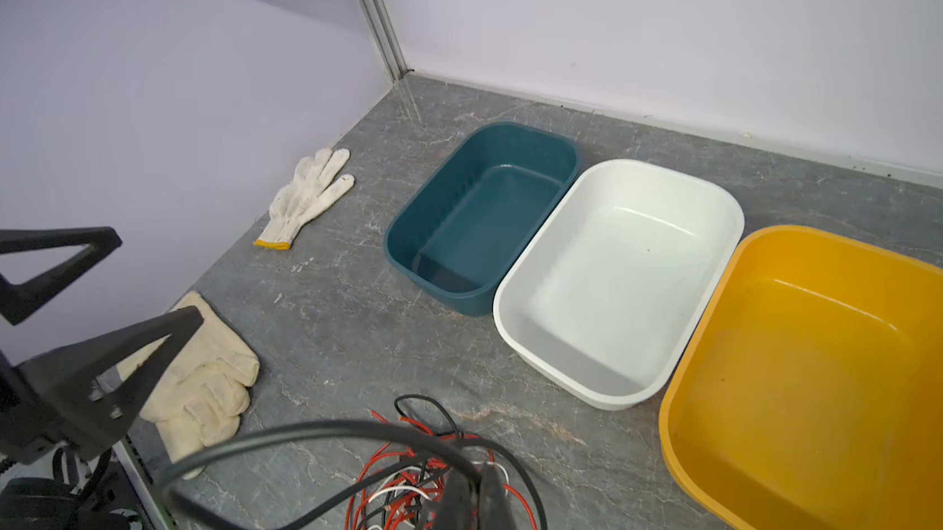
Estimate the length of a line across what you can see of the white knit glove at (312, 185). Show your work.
Actual size: about 21.4 cm
Edges: (254, 244), (348, 151)
Size in pixels = sqrt((348 - 254)^2 + (244 - 151)^2) = 132 px
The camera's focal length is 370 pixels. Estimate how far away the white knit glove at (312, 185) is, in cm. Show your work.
Distance from the camera = focal length * actual size / size in pixels = 370 * 21.4 / 132 = 60.0 cm
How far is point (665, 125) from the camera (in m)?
0.531
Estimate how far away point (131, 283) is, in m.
0.574
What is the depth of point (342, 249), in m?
0.548
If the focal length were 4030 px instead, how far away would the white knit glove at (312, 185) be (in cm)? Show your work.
Distance from the camera = focal length * actual size / size in pixels = 4030 * 21.4 / 132 = 653.3 cm
